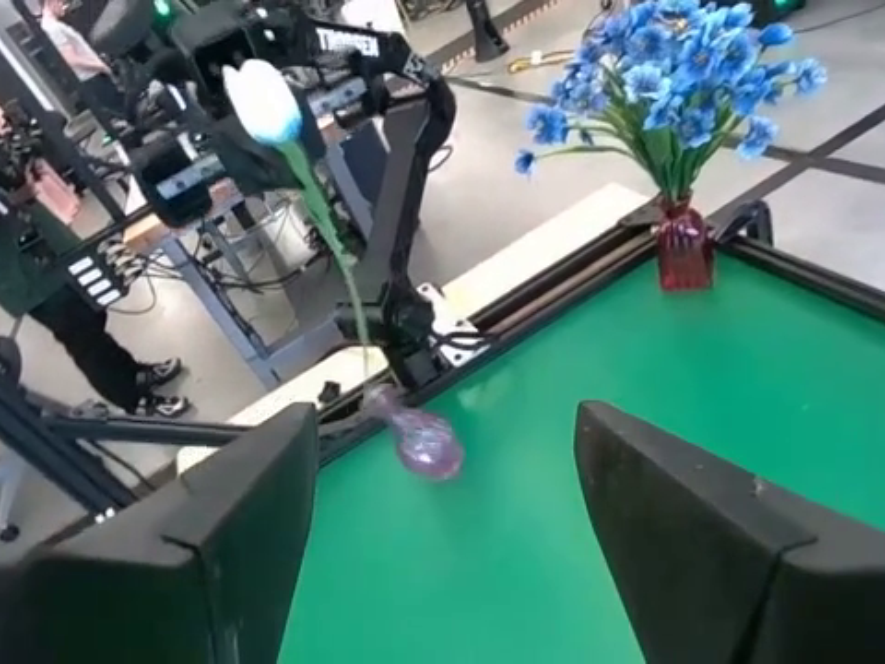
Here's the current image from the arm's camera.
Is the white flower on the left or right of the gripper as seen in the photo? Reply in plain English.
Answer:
From the hand's current position, the white flower is to the left.
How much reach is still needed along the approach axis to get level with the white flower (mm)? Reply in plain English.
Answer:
Moving straight along its axis, the tool tip reaches the level of the white flower after 286 mm.
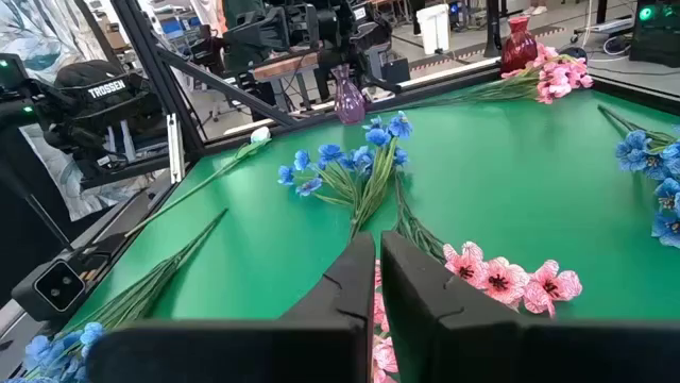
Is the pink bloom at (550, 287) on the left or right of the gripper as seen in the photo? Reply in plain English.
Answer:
From the hand's current position, the pink bloom at (550, 287) is to the right.
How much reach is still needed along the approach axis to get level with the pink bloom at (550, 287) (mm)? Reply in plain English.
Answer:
Moving straight along its axis, the tool tip reaches the level of the pink bloom at (550, 287) after 99 mm.
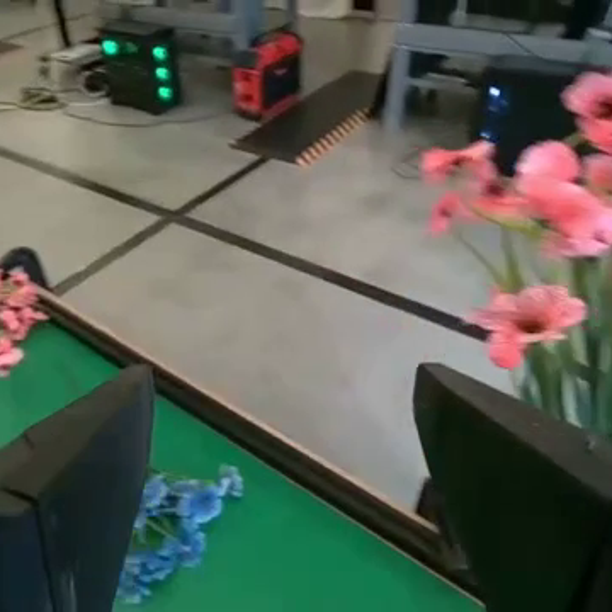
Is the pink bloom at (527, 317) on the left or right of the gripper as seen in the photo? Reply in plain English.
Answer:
From the hand's current position, the pink bloom at (527, 317) is to the right.
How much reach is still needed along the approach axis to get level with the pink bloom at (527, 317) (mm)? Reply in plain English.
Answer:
Moving straight along its axis, the tool tip reaches the level of the pink bloom at (527, 317) after 83 mm.
